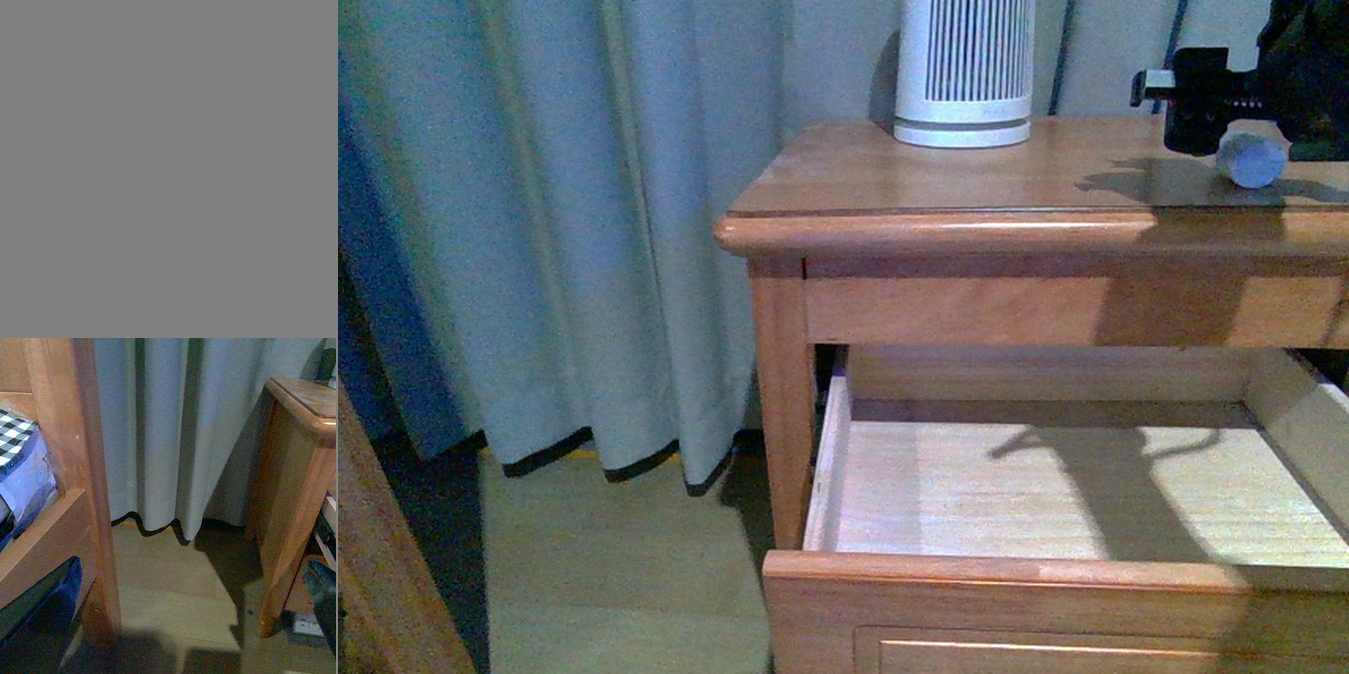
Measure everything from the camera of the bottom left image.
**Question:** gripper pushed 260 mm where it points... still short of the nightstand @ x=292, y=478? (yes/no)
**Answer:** yes

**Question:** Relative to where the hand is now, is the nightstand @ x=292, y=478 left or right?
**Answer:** right

